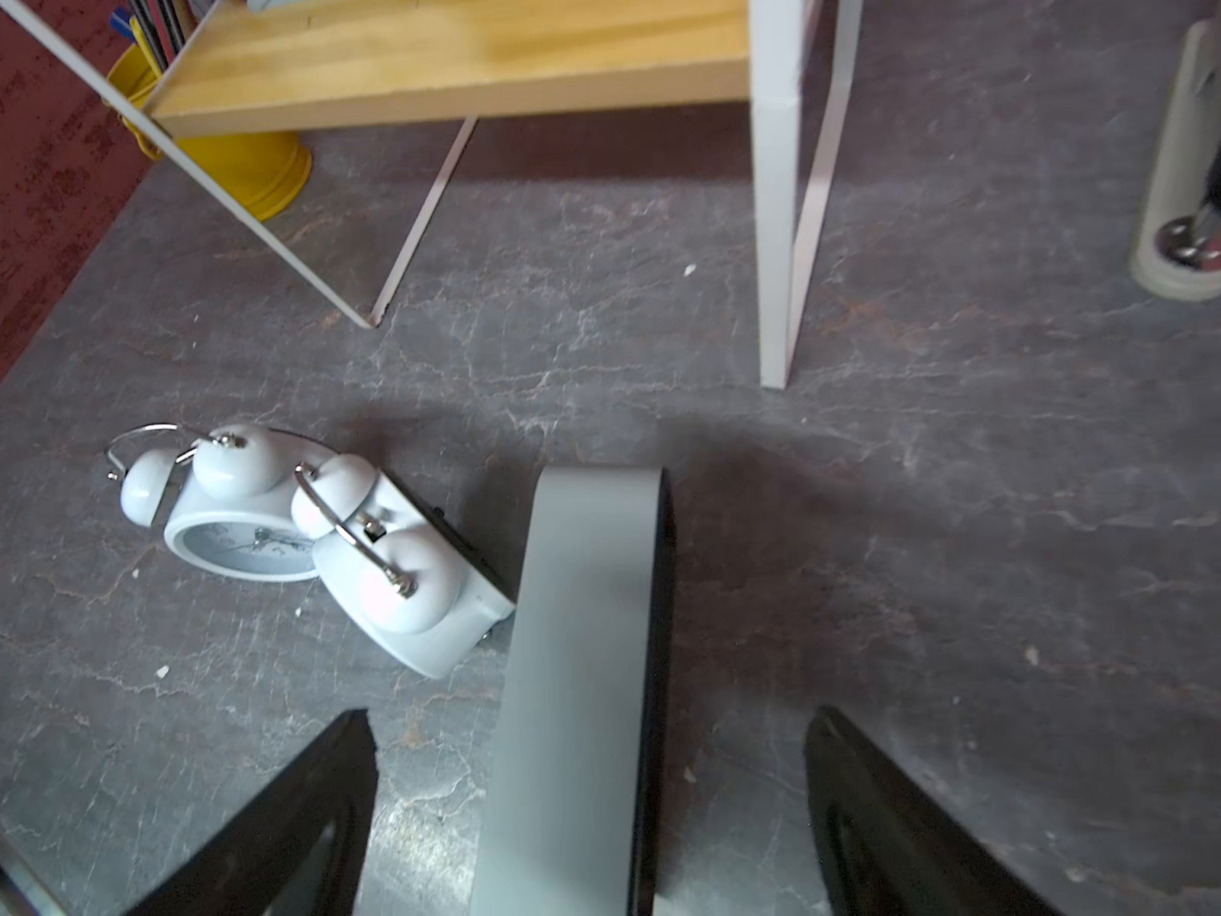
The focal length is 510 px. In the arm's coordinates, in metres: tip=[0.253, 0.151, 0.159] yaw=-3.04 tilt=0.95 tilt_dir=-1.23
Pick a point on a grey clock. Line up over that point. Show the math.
Grey clock: pixel (584, 604)
Where the gripper would land: (640, 734)
Offset right in the image ≈ -0.015 m
Offset up in the image ≈ 0.031 m
Image right, in the arm's axes = (cos(yaw), sin(yaw)) = (cos(-3.04), sin(-3.04)) = (-0.995, -0.101)
Image up, in the arm's axes = (-sin(yaw), cos(yaw)) = (0.101, -0.995)
Move = offset right * image right + offset up * image up = -0.015 * (-0.995, -0.101) + 0.031 * (0.101, -0.995) = (0.018, -0.029) m
New position = tip + move = (0.253, 0.151) + (0.018, -0.029) = (0.271, 0.122) m
Length of the move = sqrt(0.018^2 + (-0.029)^2) = 0.034 m
Lined up before moving (within 0.02 m)? 0.034 >= 0.02, so no
